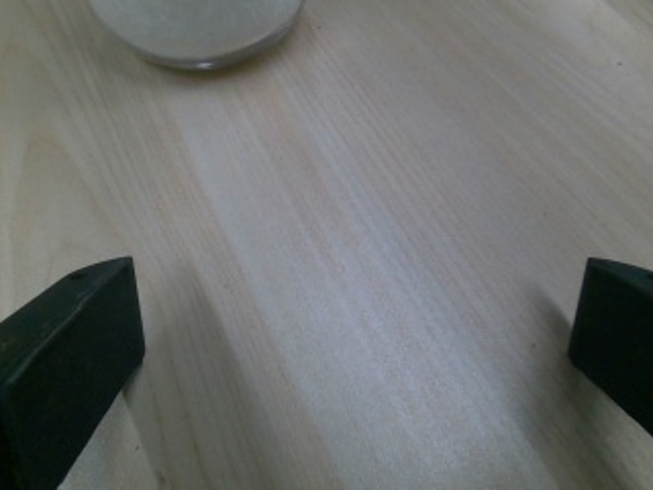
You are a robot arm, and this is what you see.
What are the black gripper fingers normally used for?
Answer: Grasping and holding things
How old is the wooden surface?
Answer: Can't tell from the photo
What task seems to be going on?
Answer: Possibly reaching for a round object
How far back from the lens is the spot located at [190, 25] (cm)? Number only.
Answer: 17
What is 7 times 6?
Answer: 7 times 6 is 42.
